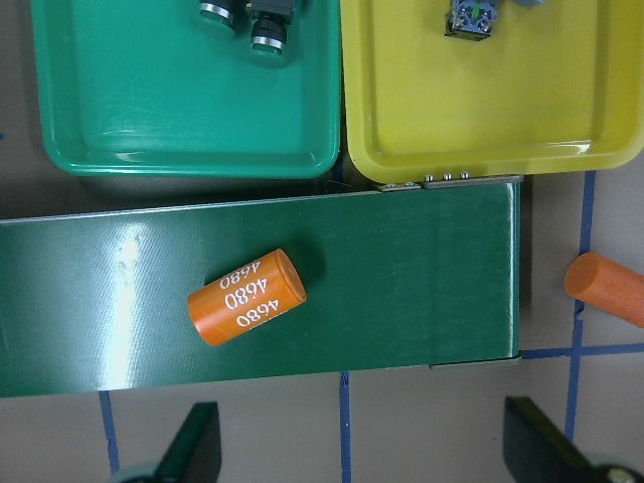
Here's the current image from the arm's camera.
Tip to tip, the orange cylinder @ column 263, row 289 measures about 0.088 meters.
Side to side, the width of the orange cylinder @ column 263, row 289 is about 0.046 meters.
